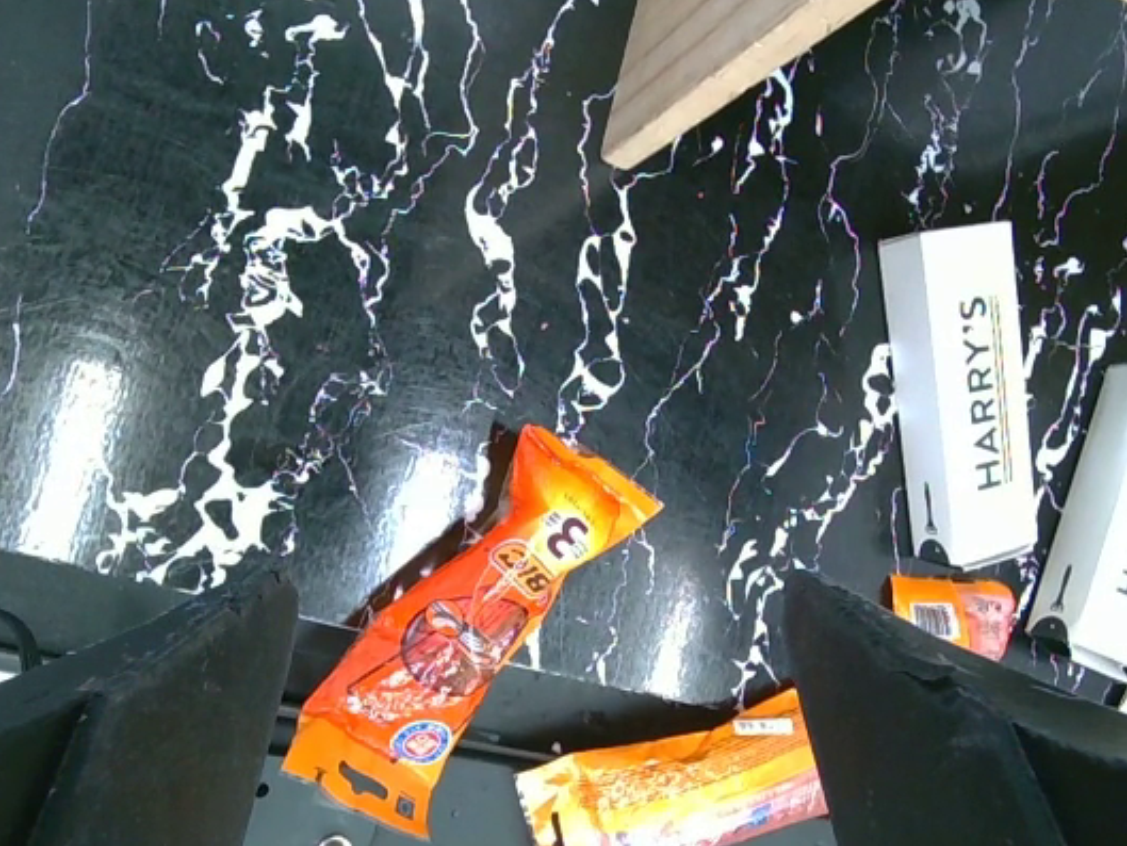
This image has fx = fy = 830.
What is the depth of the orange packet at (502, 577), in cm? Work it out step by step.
Physical size ≈ 17.6 cm
Edges: (342, 803), (589, 455)
Size in the image = √((589 − 342)² + (803 − 455)²) = 427 px
Depth = focal length × physical size ÷ size in the image = 830 × 17.6 ÷ 427 = 34.2 cm
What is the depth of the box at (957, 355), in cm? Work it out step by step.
Physical size ≈ 16.6 cm
Edges: (943, 231), (981, 565)
Size in the image = √((981 − 943)² + (565 − 231)²) = 336 px
Depth = focal length × physical size ÷ size in the image = 830 × 16.6 ÷ 336 = 41.0 cm
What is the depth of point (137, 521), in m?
0.315
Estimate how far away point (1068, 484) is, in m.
0.480
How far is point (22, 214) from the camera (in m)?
0.296
